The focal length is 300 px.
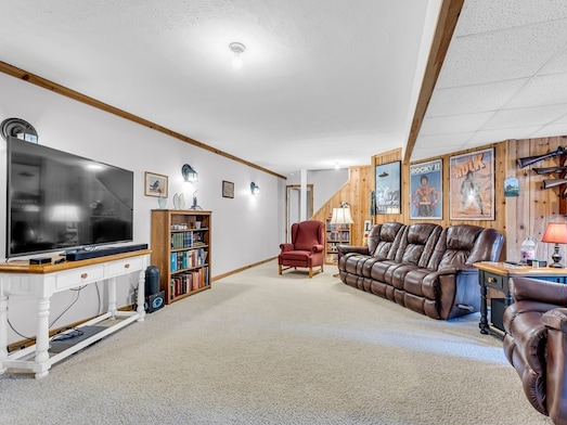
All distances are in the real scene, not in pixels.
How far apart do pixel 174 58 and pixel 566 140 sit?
4088 mm

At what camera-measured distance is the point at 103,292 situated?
3.41 m

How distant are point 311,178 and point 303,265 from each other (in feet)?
10.2

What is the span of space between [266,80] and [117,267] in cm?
221

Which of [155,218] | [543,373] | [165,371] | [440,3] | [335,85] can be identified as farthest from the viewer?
[155,218]

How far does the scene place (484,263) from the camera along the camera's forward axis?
115 inches

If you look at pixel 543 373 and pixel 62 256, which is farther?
pixel 62 256

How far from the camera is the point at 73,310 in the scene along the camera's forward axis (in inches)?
120

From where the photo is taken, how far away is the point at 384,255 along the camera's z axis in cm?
484

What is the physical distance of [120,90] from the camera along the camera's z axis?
2.98 m

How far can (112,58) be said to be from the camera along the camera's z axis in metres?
2.37

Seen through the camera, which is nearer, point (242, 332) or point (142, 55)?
point (142, 55)

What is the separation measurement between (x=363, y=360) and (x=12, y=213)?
2780 mm

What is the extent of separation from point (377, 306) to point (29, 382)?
11.1 feet

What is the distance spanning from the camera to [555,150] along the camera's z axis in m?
3.18

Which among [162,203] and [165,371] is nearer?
[165,371]

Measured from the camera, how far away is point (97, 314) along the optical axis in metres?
3.31

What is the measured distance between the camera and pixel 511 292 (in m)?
2.34

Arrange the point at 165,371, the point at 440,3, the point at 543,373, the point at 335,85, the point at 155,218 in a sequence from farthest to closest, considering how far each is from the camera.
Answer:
the point at 155,218, the point at 335,85, the point at 165,371, the point at 543,373, the point at 440,3

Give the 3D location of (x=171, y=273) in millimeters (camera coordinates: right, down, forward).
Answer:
(-1509, 836, 4084)

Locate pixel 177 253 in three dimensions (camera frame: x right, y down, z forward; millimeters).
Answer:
(-1483, 574, 4218)

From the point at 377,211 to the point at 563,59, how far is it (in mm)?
4260

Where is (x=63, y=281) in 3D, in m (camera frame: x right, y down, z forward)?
(-1.63, 0.51, 2.27)
